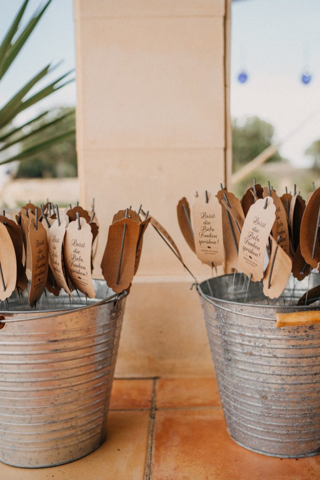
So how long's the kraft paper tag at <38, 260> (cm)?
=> 9.7 cm
